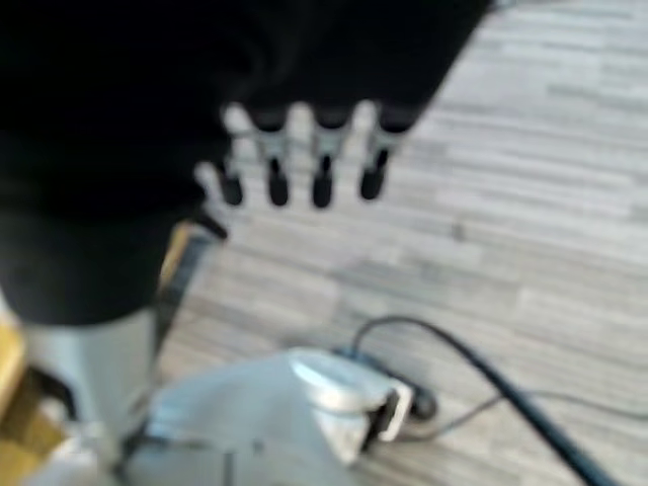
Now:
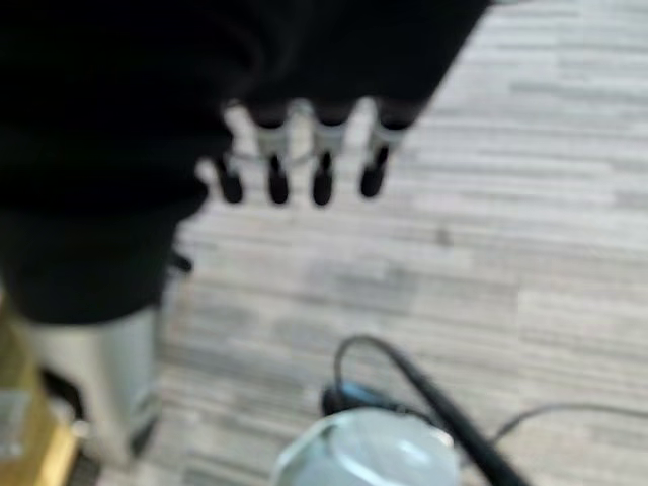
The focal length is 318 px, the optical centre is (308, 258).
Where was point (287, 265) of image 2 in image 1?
[311, 243]
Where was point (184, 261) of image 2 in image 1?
[221, 230]
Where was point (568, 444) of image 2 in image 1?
hidden
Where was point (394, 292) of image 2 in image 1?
[404, 277]
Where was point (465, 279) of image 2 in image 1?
[471, 273]
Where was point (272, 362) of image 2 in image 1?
[290, 326]
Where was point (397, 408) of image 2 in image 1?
[393, 376]
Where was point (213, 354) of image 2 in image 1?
[240, 313]
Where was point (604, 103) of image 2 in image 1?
[640, 115]
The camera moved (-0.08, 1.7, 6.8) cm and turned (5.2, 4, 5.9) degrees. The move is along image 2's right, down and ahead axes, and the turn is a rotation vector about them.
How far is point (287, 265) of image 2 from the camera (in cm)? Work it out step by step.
Match in image 1: (311, 243)
Lens distortion: small
Corrected for the turn = (311, 243) rotated by (-5.2, -4, -5.9) degrees = (289, 273)
Shift in y = 273 - 265 = 8 px, too small to triangulate
Depth ~ 61.1 cm
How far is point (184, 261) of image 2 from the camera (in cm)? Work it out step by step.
Match in image 1: (221, 230)
Lens distortion: small
Corrected for the turn = (221, 230) rotated by (-5.2, -4, -5.9) degrees = (196, 269)
Shift in x = 196 - 184 = 12 px
Pixels from centre = 196 - 308 = -112 px
Depth = (focal length * move right - pixels from centre * move ahead) / shift = (318 * (-0.08) - (-112) * 6.8) / 12 = (-25.44 - (-761.6)) / 12 = 736.16 / 12 = 61.3 cm
